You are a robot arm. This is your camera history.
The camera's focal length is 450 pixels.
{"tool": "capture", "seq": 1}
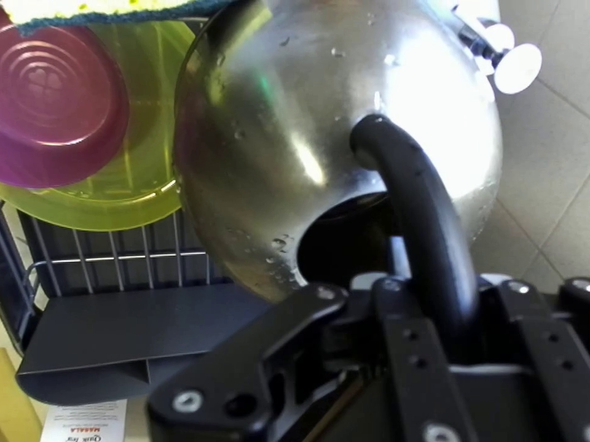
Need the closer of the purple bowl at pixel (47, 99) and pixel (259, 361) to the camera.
pixel (259, 361)
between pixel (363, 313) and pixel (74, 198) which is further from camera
pixel (74, 198)
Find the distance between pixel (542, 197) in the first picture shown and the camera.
35.9 centimeters
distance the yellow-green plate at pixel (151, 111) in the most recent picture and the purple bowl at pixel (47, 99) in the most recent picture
6.9 centimeters
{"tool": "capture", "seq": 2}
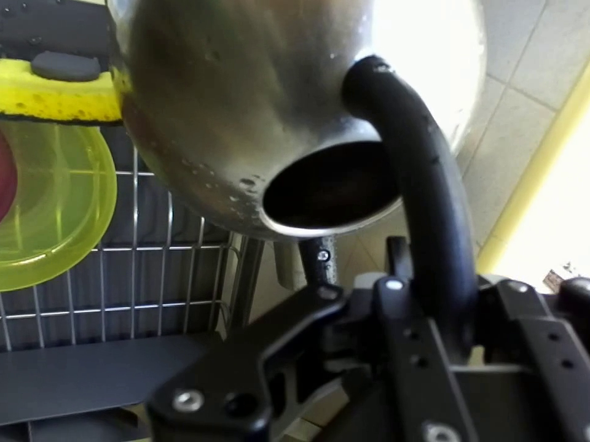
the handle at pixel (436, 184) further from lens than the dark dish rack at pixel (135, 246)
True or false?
false
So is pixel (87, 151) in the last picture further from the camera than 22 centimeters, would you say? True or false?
true
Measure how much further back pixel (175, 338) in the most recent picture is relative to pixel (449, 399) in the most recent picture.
48.7 centimeters
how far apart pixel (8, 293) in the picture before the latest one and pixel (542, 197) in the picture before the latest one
46.9 centimeters
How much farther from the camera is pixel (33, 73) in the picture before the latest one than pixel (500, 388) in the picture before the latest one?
23.5 centimeters
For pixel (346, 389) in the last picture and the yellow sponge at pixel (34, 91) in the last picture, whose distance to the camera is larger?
the yellow sponge at pixel (34, 91) in the last picture
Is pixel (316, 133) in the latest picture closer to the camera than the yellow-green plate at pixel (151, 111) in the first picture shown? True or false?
true
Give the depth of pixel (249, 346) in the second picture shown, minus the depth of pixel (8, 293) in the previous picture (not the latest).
-31.8 centimeters
